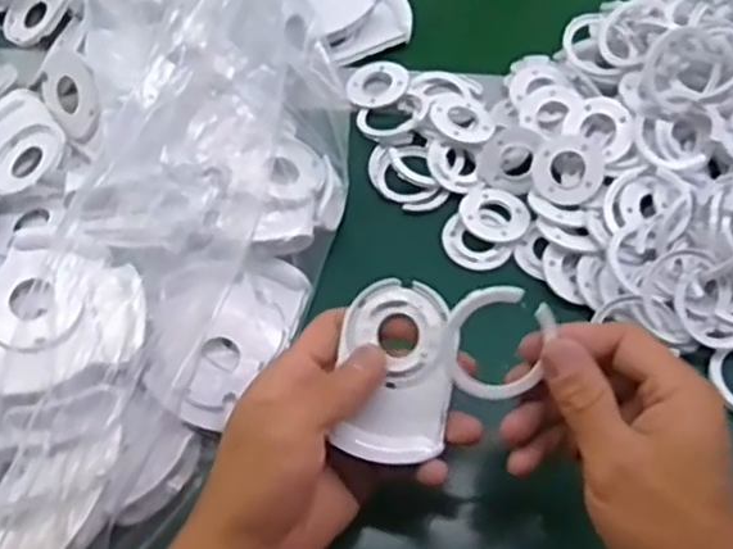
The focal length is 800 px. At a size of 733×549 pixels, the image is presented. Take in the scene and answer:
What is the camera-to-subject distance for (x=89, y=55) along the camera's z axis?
0.52 m

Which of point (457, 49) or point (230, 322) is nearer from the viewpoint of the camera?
point (230, 322)

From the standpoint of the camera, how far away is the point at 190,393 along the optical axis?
1.422ft

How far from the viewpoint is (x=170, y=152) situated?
0.45 m

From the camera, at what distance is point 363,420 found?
38.3 centimetres

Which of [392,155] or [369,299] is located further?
[392,155]

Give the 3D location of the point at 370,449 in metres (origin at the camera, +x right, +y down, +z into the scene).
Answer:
(0.002, 0.082, 0.378)

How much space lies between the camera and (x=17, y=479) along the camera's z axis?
1.346 ft

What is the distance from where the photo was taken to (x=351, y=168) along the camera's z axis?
20.90 inches

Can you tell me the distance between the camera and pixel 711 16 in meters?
0.51

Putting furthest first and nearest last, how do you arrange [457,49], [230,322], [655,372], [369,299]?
1. [457,49]
2. [230,322]
3. [369,299]
4. [655,372]

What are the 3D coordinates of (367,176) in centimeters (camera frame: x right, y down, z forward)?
(0.1, -6.5, 52.9)

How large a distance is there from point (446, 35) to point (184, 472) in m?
0.52

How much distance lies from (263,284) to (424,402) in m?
0.14

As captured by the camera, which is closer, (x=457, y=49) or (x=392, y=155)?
(x=392, y=155)

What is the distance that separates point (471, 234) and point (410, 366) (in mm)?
149

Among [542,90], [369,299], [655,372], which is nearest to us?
[655,372]

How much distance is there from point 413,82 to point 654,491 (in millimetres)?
343

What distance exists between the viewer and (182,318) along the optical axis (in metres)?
0.44

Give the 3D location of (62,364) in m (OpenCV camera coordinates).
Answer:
(-0.159, 0.047, 0.424)

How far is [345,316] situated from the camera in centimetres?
39.4

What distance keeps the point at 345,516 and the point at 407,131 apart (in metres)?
0.26

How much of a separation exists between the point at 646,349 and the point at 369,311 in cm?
12.9
